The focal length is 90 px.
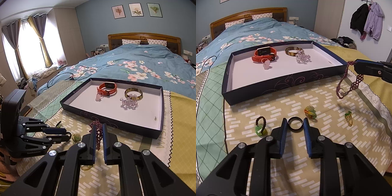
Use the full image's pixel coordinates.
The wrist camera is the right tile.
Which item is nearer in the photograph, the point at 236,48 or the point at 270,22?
the point at 236,48

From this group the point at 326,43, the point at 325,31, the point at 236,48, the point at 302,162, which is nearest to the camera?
the point at 302,162

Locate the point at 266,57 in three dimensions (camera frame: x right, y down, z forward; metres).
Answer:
(-0.071, -0.104, 0.217)

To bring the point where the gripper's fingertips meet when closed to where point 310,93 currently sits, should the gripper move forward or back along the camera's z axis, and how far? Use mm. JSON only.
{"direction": "forward", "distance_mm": 39}

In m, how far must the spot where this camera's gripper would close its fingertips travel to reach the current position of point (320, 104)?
0.056

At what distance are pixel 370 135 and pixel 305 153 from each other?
0.411 feet

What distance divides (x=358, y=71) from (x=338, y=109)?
7.6cm

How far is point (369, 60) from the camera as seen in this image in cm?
36.4

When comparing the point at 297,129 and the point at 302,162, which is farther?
the point at 297,129

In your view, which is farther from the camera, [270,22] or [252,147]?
[270,22]

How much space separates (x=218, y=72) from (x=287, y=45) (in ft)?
0.787

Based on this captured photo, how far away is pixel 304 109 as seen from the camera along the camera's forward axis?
0.486ft

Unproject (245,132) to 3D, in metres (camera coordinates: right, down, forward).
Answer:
(-0.069, 0.049, 0.113)

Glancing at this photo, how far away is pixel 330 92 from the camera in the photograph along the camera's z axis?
0.584 feet

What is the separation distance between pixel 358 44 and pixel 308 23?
1507mm

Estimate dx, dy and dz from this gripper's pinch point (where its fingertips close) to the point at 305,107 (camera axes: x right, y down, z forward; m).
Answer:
(0.018, -0.018, 0.019)

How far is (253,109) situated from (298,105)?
74 millimetres

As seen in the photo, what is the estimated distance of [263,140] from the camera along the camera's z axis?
75 mm

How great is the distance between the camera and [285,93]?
0.547ft

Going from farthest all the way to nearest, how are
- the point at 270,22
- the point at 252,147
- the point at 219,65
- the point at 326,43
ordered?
the point at 270,22 > the point at 326,43 > the point at 219,65 > the point at 252,147

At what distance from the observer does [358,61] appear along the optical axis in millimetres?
101

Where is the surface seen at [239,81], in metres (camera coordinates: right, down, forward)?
(-0.122, -0.038, 0.178)

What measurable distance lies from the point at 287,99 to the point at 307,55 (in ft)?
0.506

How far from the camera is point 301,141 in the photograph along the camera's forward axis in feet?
0.373

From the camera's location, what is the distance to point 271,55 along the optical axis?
0.221 metres

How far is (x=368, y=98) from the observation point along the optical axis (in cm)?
17.7

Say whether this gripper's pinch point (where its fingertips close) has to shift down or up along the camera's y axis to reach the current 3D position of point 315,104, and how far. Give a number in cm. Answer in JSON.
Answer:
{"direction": "up", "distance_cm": 2.2}
